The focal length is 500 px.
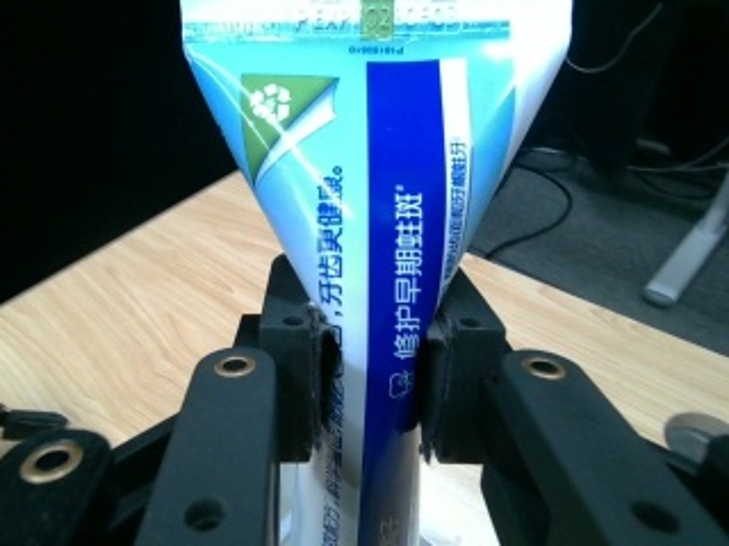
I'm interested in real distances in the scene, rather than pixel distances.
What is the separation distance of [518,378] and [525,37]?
0.051 m

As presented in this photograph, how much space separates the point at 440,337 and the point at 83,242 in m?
0.908

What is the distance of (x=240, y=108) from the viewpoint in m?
0.075

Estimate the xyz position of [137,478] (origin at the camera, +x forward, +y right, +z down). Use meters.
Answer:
(0.063, -0.030, 0.027)

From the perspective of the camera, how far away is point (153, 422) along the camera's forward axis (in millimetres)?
356

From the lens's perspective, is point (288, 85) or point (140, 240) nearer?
point (288, 85)

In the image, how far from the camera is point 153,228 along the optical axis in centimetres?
54.1

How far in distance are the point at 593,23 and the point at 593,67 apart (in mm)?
110

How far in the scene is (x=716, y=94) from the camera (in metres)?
1.576

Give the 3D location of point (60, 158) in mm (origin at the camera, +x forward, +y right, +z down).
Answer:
(747, -486, -184)

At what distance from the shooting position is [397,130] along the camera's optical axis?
0.075 metres

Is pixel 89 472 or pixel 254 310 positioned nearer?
pixel 89 472

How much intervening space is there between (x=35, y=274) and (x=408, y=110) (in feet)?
2.961

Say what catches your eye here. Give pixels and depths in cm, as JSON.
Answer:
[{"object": "toothpaste tube", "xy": [374, 205], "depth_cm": 7.7}]

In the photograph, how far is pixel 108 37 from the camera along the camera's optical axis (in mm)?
725

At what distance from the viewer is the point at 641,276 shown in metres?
1.351

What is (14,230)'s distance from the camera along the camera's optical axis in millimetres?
734

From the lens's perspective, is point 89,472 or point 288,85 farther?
point 288,85
